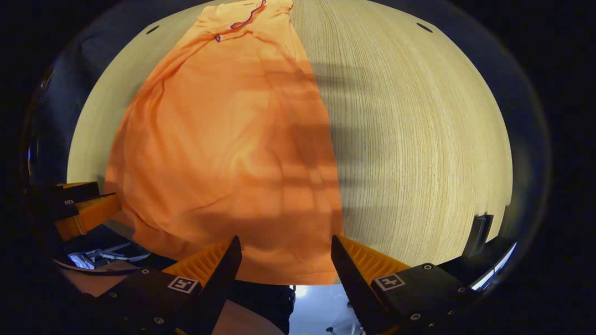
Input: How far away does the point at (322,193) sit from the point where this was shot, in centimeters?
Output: It's roughly 15.3 cm from the lens.
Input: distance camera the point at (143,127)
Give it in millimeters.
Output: Depth: 154 mm.
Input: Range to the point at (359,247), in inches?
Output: It's about 4.7 in away.
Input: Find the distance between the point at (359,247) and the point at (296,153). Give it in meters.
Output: My estimate is 0.105 m.
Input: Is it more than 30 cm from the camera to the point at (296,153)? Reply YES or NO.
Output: NO
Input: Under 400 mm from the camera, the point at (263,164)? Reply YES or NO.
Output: YES
